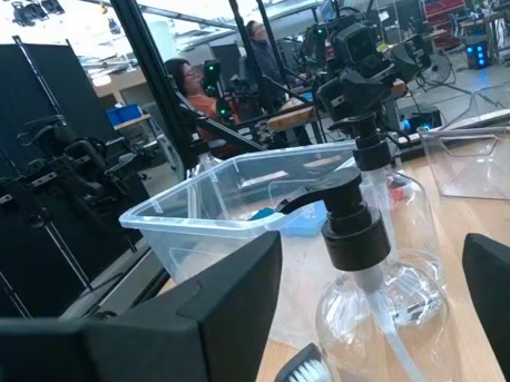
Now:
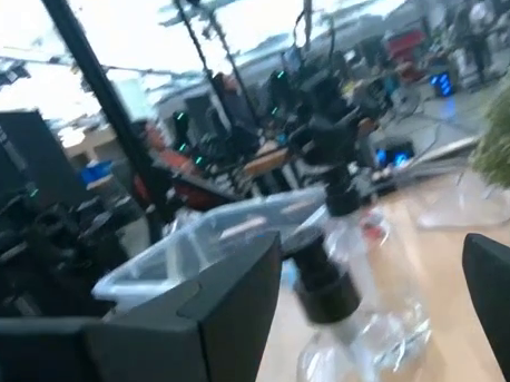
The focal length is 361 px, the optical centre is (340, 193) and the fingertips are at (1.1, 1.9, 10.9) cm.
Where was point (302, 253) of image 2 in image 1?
[336, 192]
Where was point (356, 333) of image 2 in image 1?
[381, 283]
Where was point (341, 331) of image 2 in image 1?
[364, 279]
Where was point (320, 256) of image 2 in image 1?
[354, 198]
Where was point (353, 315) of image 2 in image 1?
[379, 266]
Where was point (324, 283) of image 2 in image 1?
[354, 229]
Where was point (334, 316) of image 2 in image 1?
[360, 263]
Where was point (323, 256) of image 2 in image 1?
[357, 198]
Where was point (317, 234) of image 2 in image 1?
[353, 175]
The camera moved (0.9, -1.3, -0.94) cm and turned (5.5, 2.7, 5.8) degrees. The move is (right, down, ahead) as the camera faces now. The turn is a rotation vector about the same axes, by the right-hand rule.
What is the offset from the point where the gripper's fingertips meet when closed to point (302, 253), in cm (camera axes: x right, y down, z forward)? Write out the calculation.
In image 1: (336, 192)
Lens distortion: small
Without the rotation = (336, 192) rotated by (-5.5, -2.7, -5.8) degrees = (321, 228)
Shift in y = 228 - 253 = -25 px
Pixels from centre = 228 - 193 = 35 px
Depth = (focal length * move down - pixels from centre * move ahead) / shift = (361 * (-1.3) - 35 * (-0.94)) / (-25) = (-469.3 - (-32.9)) / (-25) = -436.4 / (-25) = 17.5 cm
Right of the camera = (x - centre x) * depth / focal length = (302 - 340) * 17.5 / 361 = -1.8 cm
Down from the camera = (y - centre y) * depth / focal length = (253 - 193) * 17.5 / 361 = 2.9 cm
From the fingertips = (right, down, depth) - fingertips = (-1.8, 2.9, 17.5) - (1.1, 1.9, 10.9) = (-2.9, 1.0, 6.6) cm
Between the fingers? no
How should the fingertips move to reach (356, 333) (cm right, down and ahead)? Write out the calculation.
In image 1: (381, 283)
Lens distortion: small
Without the rotation = (381, 283) rotated by (-5.5, -2.7, -5.8) degrees = (376, 316)
Shift in x = 376 - 356 = 20 px
Pixels from centre = 376 - 340 = 36 px
Depth = (focal length * move right - pixels from centre * move ahead) / shift = (361 * 0.9 - 36 * (-0.94)) / 20 = (324.9 - (-33.84)) / 20 = 358.74 / 20 = 17.9 cm
Right of the camera = (x - centre x) * depth / focal length = (356 - 340) * 17.9 / 361 = 0.8 cm
Down from the camera = (y - centre y) * depth / focal length = (333 - 193) * 17.9 / 361 = 6.9 cm
From the fingertips = (right, down, depth) - fingertips = (0.8, 6.9, 17.9) - (1.1, 1.9, 10.9) = (-0.3, 5.0, 7.0) cm
Between the fingers? no
